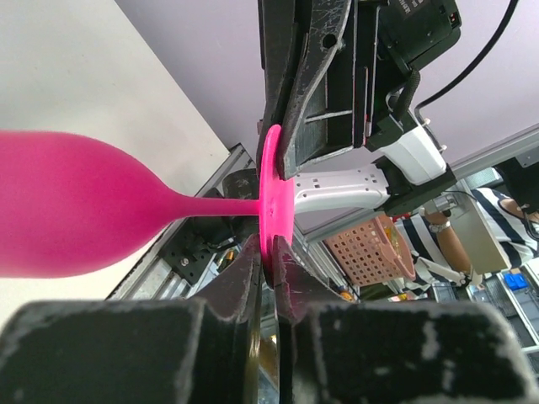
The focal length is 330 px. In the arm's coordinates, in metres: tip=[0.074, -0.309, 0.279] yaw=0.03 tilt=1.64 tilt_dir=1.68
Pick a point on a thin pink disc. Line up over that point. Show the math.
Thin pink disc: pixel (275, 191)
Going straight down, the gripper lands at: (2, 373)
Offset right in the picture ≈ -0.014 m (measured in the arm's xy plane; from this camera angle, the point appears right of the landing spot)
Offset up in the picture ≈ 0.013 m
Picture right, in the arm's axes = (cos(yaw), sin(yaw)) = (cos(0.03), sin(0.03)) = (1.000, 0.030)
Picture up, in the arm's axes = (-sin(yaw), cos(yaw)) = (-0.030, 1.000)
Move = offset right × picture right + offset up × picture up = -0.014 × (1.000, 0.030) + 0.013 × (-0.030, 1.000) = (-0.014, 0.013) m
Goal = tip + move = (0.074, -0.309) + (-0.014, 0.013) = (0.060, -0.296) m
Distance to move = √((-0.014)² + 0.013²) = 0.019 m
Already lined up (within 0.02 m)? 0.019 < 0.02, so yes
